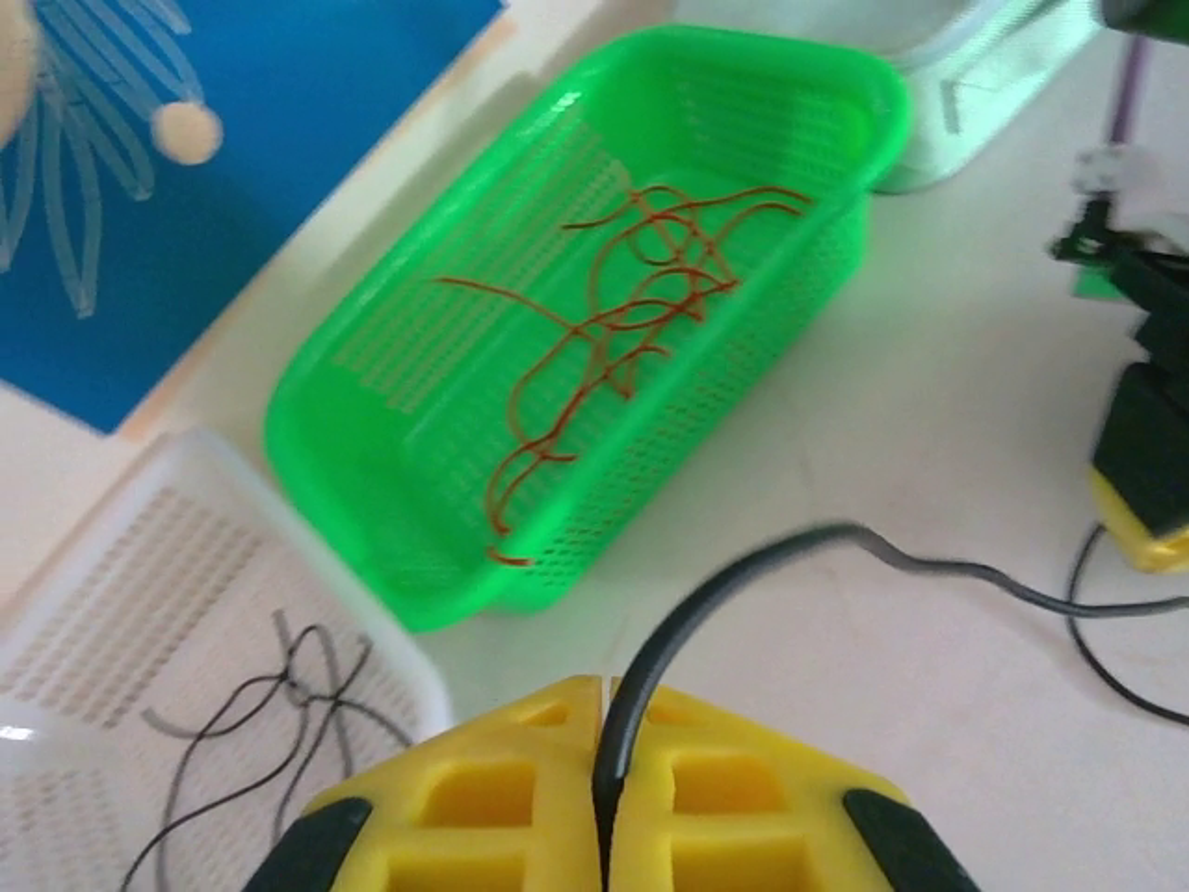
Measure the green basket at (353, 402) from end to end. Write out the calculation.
Real size ≈ 36.3 cm
Opposite edges: (347, 562), (822, 44)
Apparent size = √((822 − 347)² + (562 − 44)²) = 703 px
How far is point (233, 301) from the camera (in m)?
0.503
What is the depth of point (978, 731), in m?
0.283
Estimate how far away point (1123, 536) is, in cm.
23.7
